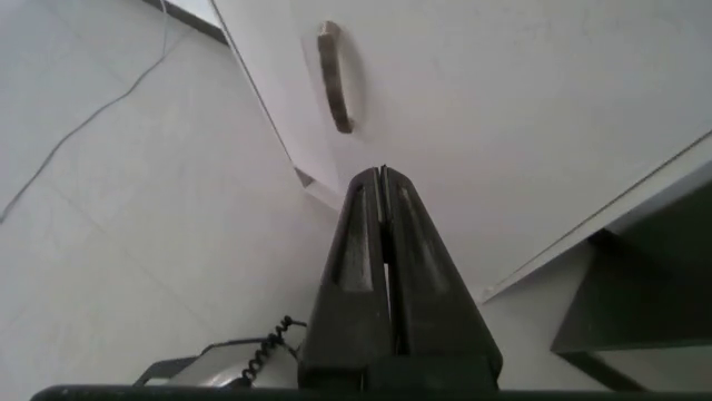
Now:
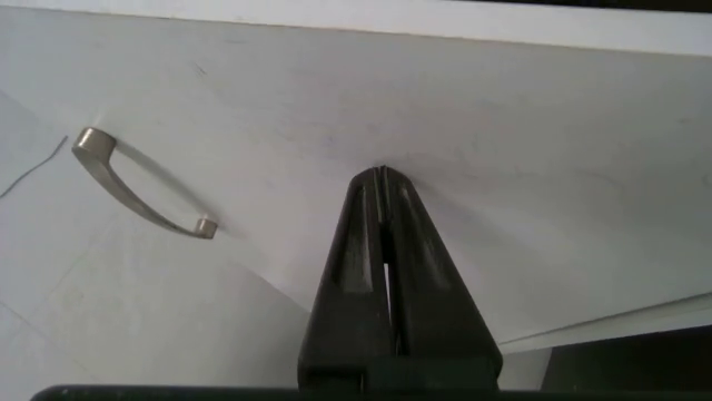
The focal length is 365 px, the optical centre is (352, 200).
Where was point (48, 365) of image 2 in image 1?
[121, 269]
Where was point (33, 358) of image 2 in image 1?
[109, 261]
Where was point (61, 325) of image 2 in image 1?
[133, 237]
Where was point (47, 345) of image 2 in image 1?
[120, 252]
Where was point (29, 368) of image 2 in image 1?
[105, 269]
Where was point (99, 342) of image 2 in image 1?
[165, 254]
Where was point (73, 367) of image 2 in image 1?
[142, 272]
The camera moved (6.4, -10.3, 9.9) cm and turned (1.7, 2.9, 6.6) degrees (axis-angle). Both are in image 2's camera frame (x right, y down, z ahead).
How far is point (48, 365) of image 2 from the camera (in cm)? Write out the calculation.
Same point in image 1: (121, 269)
Lens distortion: small
Without the rotation = (121, 269) rotated by (-1.7, -2.9, -6.6) degrees = (103, 311)
Disparity in x = 103 − 48 = 55 px
Pixels from centre = 103 − 352 = -249 px
Depth = (focal length × move right − pixels from centre × move ahead) ÷ disparity = (365 × 6.4 − (-249) × 9.9) ÷ 55 = (2336 − (-2465.1)) ÷ 55 = 4801.1 ÷ 55 = 87.3 cm
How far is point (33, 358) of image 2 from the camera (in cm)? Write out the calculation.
Same point in image 1: (109, 261)
Lens distortion: small
Without the rotation = (109, 261) rotated by (-1.7, -2.9, -6.6) degrees = (89, 304)
Disparity in x = 89 − 33 = 56 px
Pixels from centre = 89 − 352 = -263 px
Depth = (focal length × move right − pixels from centre × move ahead) ÷ disparity = (365 × 6.4 − (-263) × 9.9) ÷ 56 = (2336 − (-2603.7)) ÷ 56 = 4939.7 ÷ 56 = 88.2 cm
